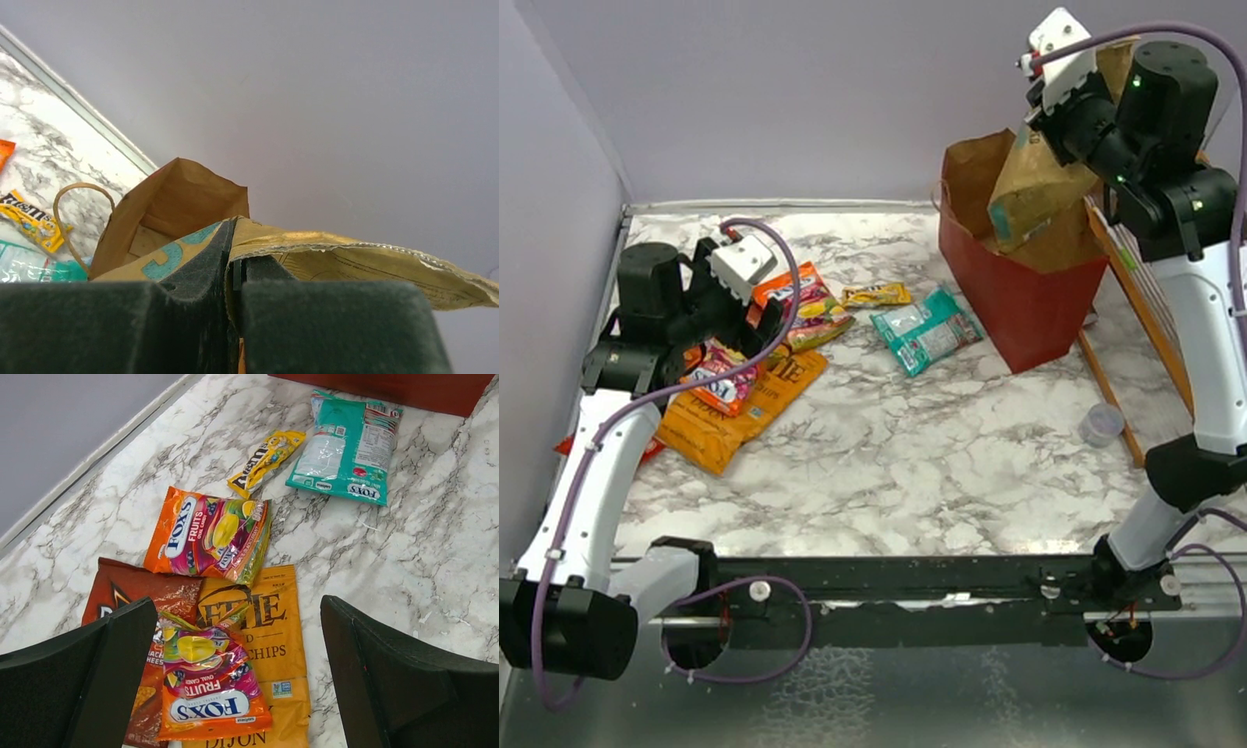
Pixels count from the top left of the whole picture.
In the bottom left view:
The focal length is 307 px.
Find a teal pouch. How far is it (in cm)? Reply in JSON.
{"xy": [348, 449], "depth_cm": 41.1}
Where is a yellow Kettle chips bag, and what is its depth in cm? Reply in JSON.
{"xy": [266, 639], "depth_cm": 39.2}
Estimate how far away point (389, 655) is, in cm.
7.8
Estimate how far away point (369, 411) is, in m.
0.418
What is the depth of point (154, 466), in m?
0.509
